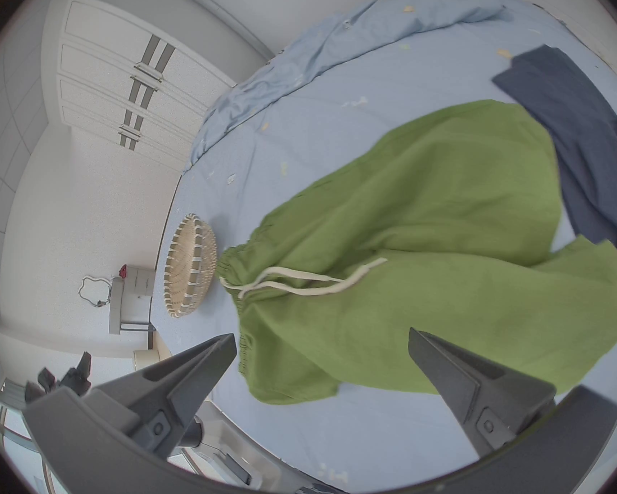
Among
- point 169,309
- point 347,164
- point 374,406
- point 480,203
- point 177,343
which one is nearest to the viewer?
point 480,203

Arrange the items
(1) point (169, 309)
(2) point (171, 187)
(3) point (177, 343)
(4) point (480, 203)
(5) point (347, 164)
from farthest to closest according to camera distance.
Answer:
(2) point (171, 187) → (3) point (177, 343) → (1) point (169, 309) → (5) point (347, 164) → (4) point (480, 203)

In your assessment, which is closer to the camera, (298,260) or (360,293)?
(360,293)

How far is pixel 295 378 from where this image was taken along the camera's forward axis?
0.728 ft

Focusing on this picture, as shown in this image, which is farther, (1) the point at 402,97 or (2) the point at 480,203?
(1) the point at 402,97

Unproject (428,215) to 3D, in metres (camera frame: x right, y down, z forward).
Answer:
(0.113, -0.029, 0.154)

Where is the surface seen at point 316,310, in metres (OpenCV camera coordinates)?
(0.008, 0.064, 0.185)

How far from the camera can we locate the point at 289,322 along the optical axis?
199mm

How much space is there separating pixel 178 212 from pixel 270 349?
36.27 inches

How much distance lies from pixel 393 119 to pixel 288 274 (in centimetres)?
28.4

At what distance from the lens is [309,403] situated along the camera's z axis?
0.714 feet

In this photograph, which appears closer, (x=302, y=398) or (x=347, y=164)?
(x=302, y=398)

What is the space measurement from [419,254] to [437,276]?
32mm

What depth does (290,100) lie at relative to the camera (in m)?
0.450

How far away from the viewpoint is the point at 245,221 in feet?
1.346

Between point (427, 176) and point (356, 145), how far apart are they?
170 mm

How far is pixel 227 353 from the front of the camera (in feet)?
0.265

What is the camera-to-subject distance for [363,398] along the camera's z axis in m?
0.181

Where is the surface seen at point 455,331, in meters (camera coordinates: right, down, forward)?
(0.096, 0.057, 0.096)

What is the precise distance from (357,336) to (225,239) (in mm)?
399

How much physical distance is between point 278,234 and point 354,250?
145 mm

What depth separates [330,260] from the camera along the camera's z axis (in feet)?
0.634

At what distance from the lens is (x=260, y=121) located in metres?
0.524
